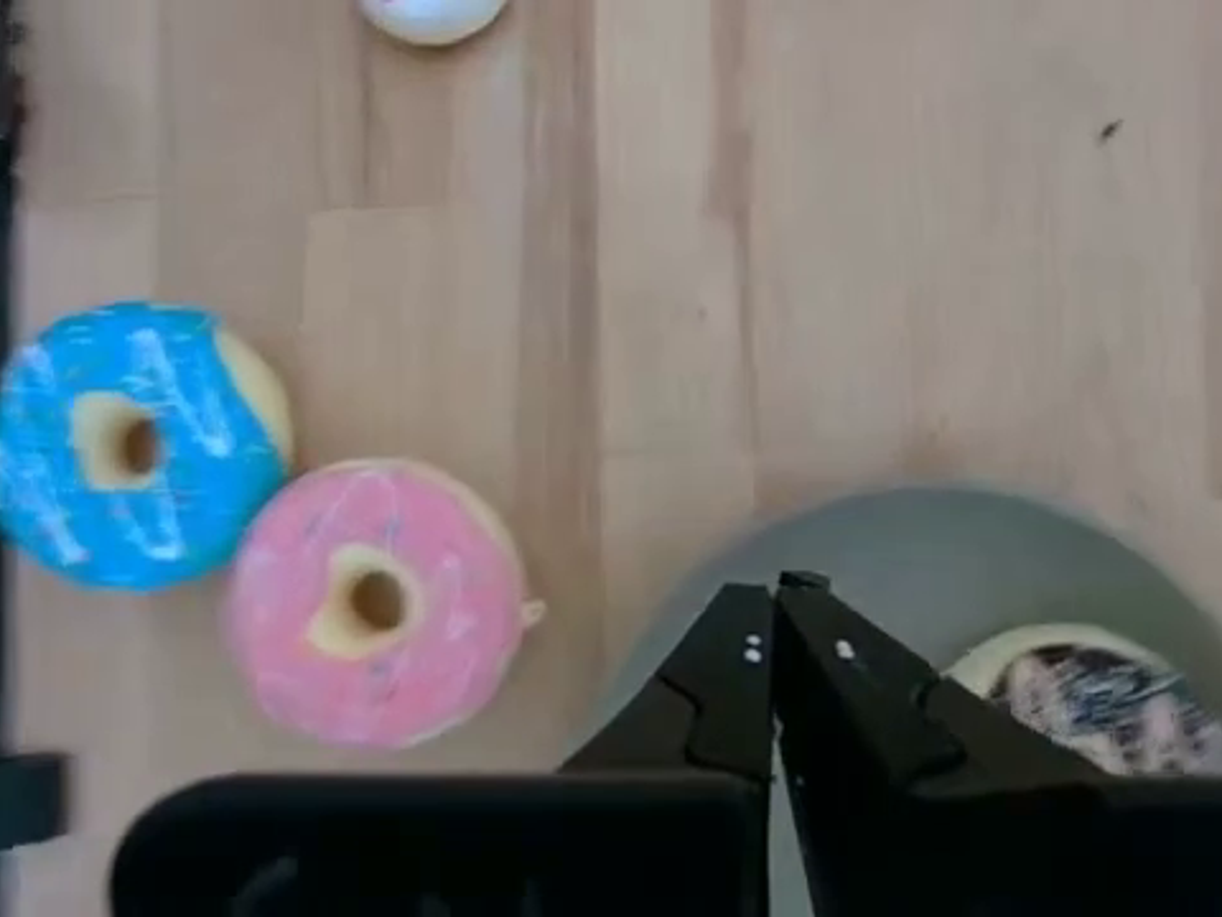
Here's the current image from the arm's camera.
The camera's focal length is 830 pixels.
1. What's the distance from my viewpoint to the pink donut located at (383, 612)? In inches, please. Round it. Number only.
9
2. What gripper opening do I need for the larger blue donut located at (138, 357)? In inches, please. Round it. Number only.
3
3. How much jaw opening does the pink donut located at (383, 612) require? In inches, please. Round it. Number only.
3
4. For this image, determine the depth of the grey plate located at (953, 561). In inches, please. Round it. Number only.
10
